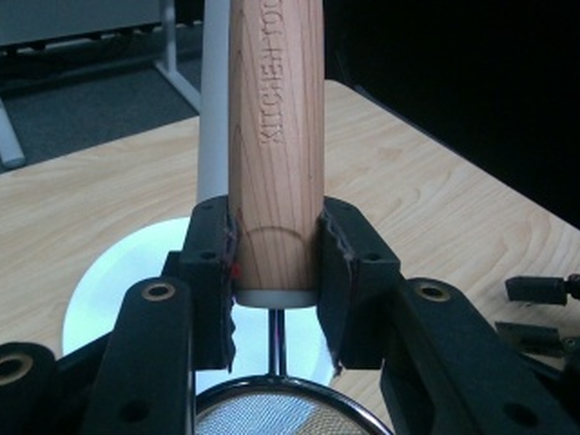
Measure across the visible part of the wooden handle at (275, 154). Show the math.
Actual size ≈ 2.3 cm
Edge pixels: (229, 154), (321, 154)
Size in the image = 321 − 229 = 92 px
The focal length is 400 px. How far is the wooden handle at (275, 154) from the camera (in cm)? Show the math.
Depth = focal length × actual size ÷ size in the image = 400 × 2.3 ÷ 92 = 10.0 cm
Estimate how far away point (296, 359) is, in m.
0.288
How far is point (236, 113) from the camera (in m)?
0.099
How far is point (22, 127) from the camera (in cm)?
138.9
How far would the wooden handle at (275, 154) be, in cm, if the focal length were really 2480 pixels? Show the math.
Depth = focal length × actual size ÷ size in the image = 2480 × 2.3 ÷ 92 = 62.0 cm
